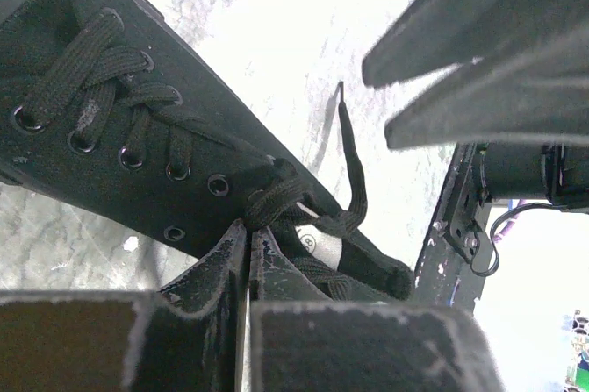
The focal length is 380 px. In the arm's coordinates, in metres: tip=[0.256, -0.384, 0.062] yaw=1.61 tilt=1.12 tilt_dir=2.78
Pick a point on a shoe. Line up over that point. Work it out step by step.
Shoe: at (116, 137)
Where the gripper would land: (187, 224)
Gap right in the picture: about -0.051 m
Gap up in the picture: about 0.030 m
Picture right, in the arm's axes = (cos(yaw), sin(yaw)) = (cos(1.61), sin(1.61)) = (-0.039, 0.999)
Picture up, in the arm's axes = (-sin(yaw), cos(yaw)) = (-0.999, -0.039)
Move = gap right * picture right + gap up * picture up = -0.051 * (-0.039, 0.999) + 0.030 * (-0.999, -0.039) = (-0.028, -0.052) m
New position = tip + move = (0.256, -0.384) + (-0.028, -0.052) = (0.228, -0.436) m
Distance to move = sqrt((-0.028)^2 + (-0.052)^2) = 0.059 m
Already lined up (within 0.02 m)? 0.059 >= 0.02, so no
